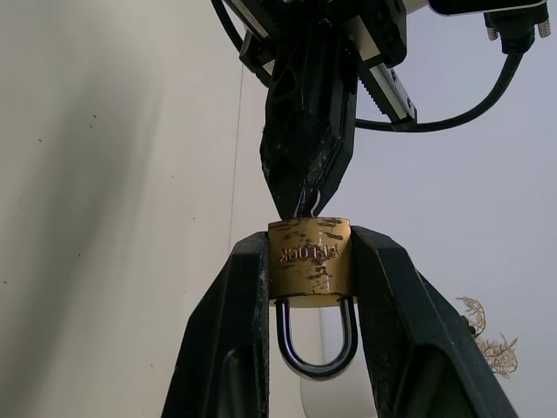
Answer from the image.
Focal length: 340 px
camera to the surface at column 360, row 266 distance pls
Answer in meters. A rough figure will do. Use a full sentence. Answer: The surface at column 360, row 266 lies at roughly 0.09 m from the camera.
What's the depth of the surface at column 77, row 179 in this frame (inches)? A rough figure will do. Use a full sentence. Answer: The z-distance from the camera to the surface at column 77, row 179 is 8 in.
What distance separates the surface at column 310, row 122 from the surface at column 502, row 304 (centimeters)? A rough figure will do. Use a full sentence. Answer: The straight-line distance between the surface at column 310, row 122 and the surface at column 502, row 304 is 59 cm.
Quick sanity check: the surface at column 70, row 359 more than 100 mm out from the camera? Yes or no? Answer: Yes.
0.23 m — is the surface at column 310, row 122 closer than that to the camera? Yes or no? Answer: Yes.
